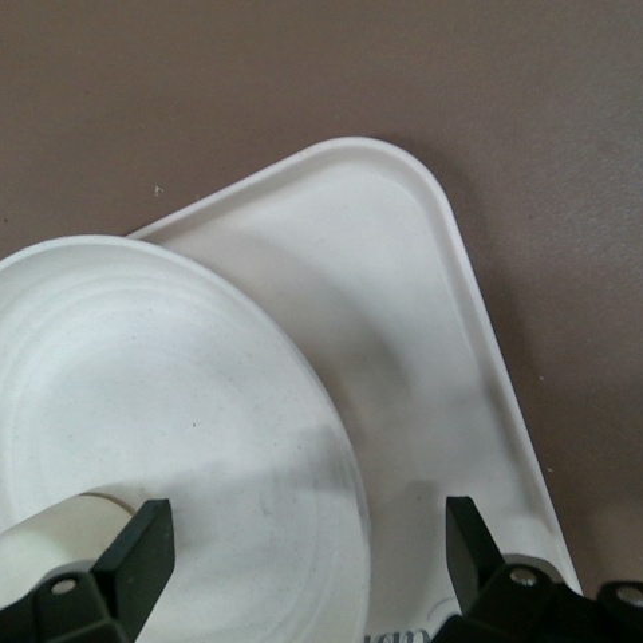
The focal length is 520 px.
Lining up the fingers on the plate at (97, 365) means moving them 9.0 cm to the left and 3.7 cm up.
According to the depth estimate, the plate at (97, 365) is 21.3 cm from the camera.
